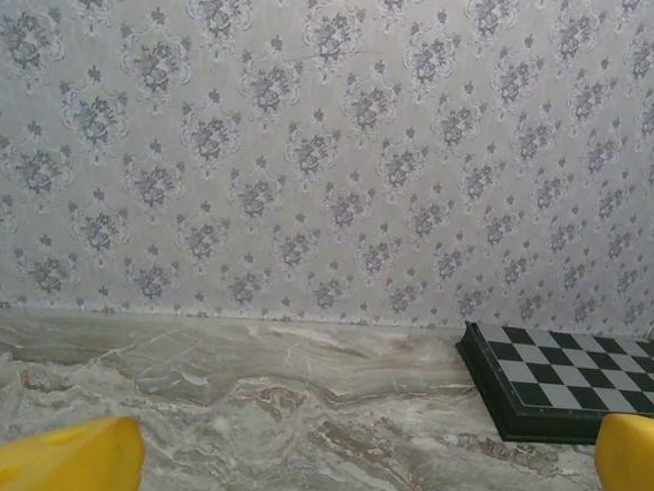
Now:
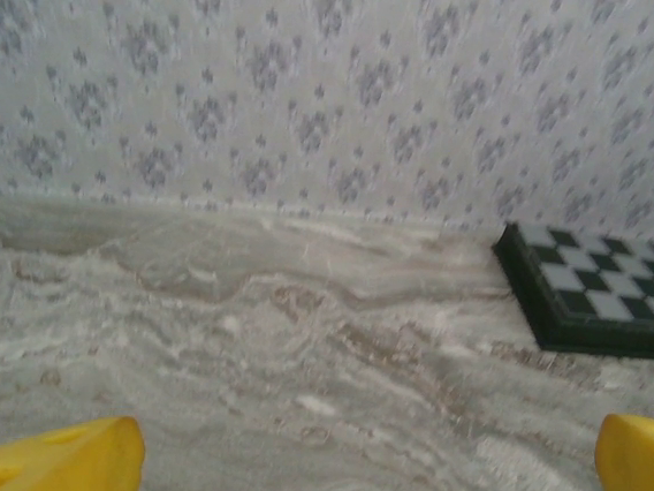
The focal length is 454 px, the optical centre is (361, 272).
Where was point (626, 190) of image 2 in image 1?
[571, 290]
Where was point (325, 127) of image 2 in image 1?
[305, 245]
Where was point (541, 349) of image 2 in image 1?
[503, 440]
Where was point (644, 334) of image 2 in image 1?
[592, 422]
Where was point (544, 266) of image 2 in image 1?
[501, 361]
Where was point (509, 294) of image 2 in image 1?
[472, 388]
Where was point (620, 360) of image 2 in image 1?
[574, 447]
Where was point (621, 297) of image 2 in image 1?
[570, 388]
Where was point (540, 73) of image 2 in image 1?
[484, 198]
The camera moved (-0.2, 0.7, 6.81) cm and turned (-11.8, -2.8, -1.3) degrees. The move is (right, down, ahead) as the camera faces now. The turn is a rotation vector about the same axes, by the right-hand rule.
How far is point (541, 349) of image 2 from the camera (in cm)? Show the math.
Match in image 1: (503, 440)
Lens distortion: small
Without the rotation = (503, 440) rotated by (11.8, 2.8, 1.3) degrees = (517, 345)
Disparity in x = 517 - 541 = -24 px
Pixels from centre = 517 - 361 = 156 px
Depth = (focal length · move right - pixels from centre · move ahead) / disparity = (454 · (-0.2) - 156 · 6.81) / (-24) = (-90.8 - 1062.36) / (-24) = -1153.16 / (-24) = 48.0 cm
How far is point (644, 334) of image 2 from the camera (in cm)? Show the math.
Match in image 1: (592, 422)
Lens distortion: small
Without the rotation = (592, 422) rotated by (11.8, 2.8, 1.3) degrees = (607, 331)
Disparity in x = 607 - 644 = -37 px
Pixels from centre = 607 - 361 = 246 px
Depth = (focal length · move right - pixels from centre · move ahead) / disparity = (454 · (-0.2) - 246 · 6.81) / (-37) = (-90.8 - 1675.26) / (-37) = -1766.06 / (-37) = 47.7 cm
